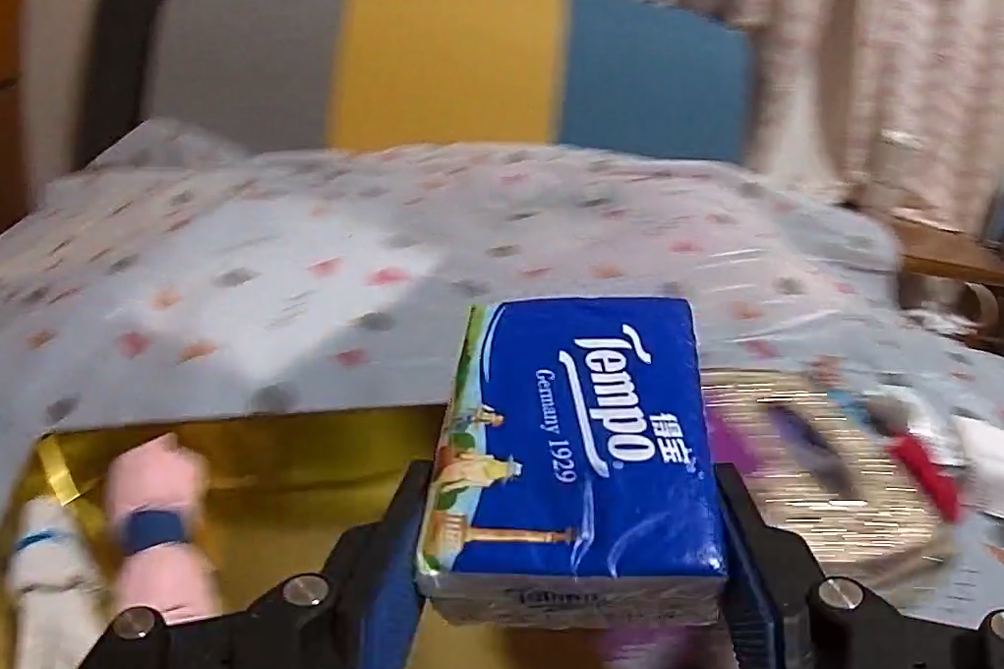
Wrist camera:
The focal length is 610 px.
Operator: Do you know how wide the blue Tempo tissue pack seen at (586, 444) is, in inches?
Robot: ~1.9 in
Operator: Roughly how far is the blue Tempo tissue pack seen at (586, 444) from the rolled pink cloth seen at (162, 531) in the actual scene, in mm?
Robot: ~252 mm
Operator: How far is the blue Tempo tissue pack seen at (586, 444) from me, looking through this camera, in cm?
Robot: ~10.1 cm
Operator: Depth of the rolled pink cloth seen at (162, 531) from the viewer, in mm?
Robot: ~230 mm
